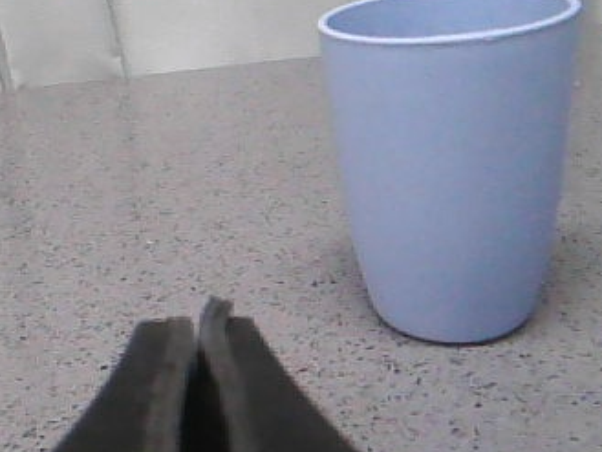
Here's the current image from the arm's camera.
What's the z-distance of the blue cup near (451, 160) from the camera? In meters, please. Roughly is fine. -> Approximately 0.27 meters.
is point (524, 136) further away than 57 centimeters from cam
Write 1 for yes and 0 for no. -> 0
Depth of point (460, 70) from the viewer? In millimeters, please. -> I'd say 253 millimeters.
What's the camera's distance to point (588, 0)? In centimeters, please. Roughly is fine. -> Looks like 70 centimeters.
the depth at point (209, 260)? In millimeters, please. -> Approximately 376 millimeters.
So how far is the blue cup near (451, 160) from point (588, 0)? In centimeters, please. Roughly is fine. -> Around 49 centimeters, point to point.
